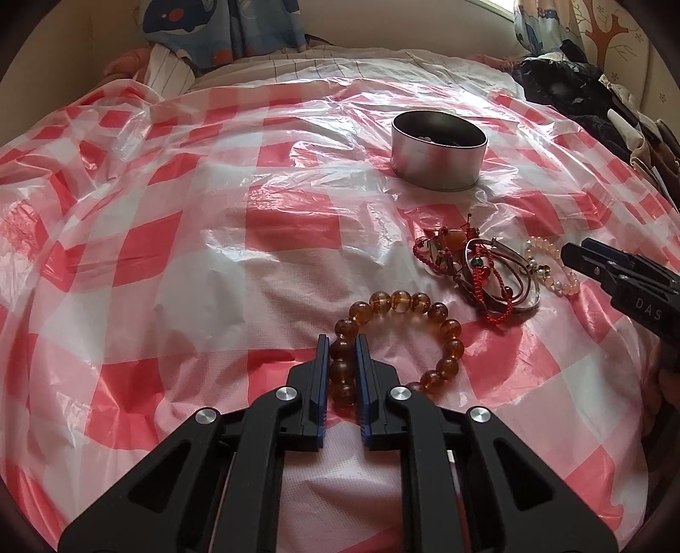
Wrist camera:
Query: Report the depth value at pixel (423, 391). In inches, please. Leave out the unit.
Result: 4
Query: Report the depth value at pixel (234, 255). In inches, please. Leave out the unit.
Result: 5
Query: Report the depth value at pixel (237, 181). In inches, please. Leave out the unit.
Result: 7
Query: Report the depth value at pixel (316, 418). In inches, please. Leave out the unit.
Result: 3
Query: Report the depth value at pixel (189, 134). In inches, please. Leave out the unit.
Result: 11
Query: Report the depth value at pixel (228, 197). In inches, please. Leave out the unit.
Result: 6
